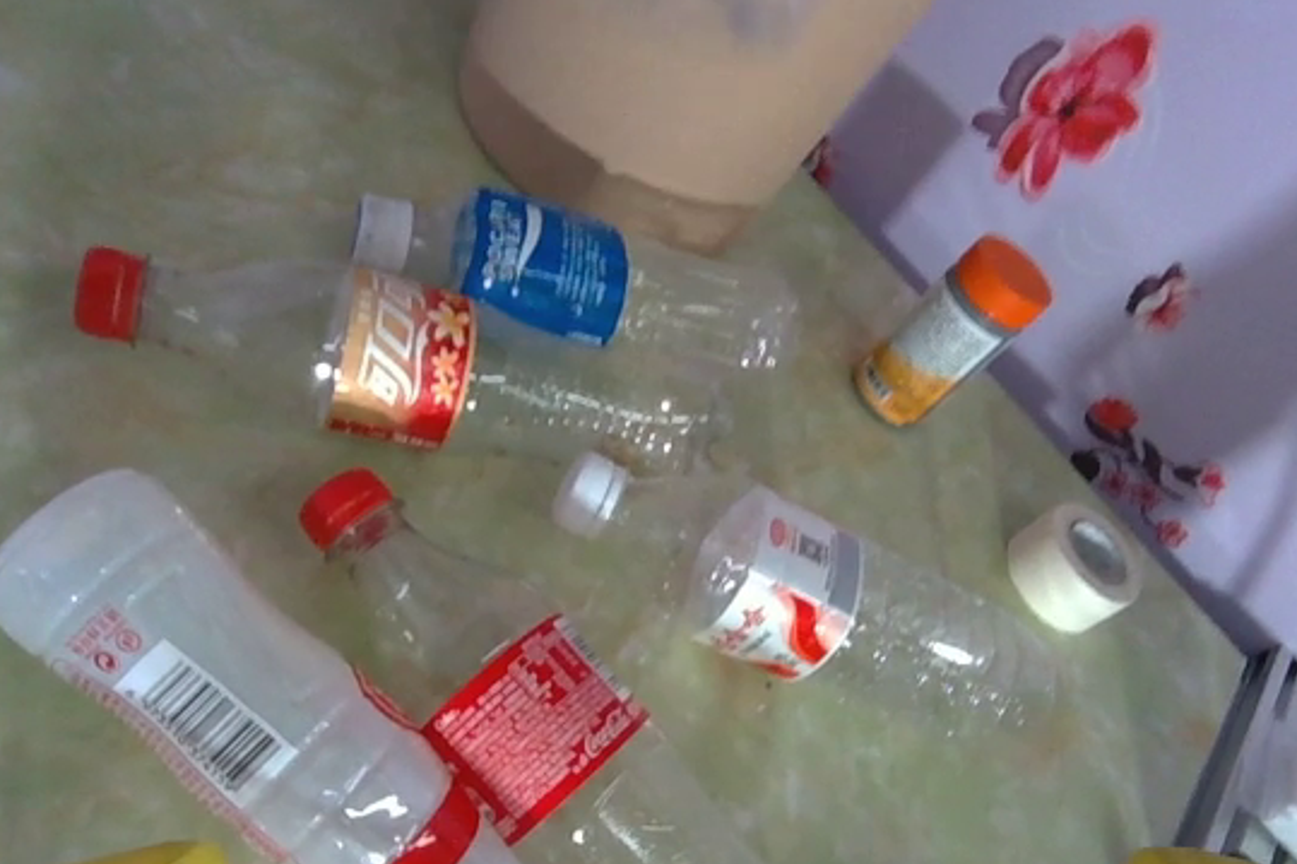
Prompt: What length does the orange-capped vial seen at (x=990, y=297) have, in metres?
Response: 0.116 metres.

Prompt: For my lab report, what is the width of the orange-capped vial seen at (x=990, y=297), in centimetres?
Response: 4.7 centimetres.

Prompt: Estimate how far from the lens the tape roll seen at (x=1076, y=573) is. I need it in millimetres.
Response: 507 millimetres.

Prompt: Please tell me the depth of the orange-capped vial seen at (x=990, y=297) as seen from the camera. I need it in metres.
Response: 0.485 metres.

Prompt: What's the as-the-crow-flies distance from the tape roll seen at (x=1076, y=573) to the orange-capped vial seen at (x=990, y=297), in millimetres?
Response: 155 millimetres.

